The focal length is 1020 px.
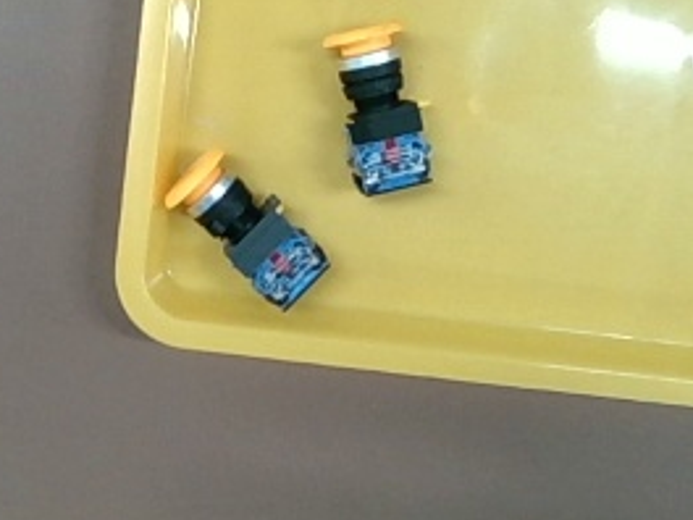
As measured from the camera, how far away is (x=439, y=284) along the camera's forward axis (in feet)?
1.73

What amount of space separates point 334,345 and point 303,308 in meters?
0.03

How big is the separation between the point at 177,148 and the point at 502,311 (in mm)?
183

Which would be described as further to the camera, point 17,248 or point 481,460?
point 481,460

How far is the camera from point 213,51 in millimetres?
494

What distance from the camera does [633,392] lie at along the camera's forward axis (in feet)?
1.71

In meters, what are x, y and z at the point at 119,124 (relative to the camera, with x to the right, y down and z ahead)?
(-0.113, -0.067, 0.494)

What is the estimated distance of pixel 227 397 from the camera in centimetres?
52.1

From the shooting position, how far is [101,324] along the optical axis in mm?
507

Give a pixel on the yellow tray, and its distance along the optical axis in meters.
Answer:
[589, 240], 0.533 meters

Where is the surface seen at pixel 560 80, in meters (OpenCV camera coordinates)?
(0.102, -0.088, 0.519)

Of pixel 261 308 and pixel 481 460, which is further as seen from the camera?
pixel 481 460

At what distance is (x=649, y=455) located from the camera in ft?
1.81

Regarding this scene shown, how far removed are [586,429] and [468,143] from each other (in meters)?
0.16

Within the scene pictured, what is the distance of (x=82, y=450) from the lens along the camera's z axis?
1.688 ft

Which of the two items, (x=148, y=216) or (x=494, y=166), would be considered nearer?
(x=148, y=216)

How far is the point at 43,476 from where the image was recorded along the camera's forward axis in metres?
0.51

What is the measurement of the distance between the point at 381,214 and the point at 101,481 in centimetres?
20.0
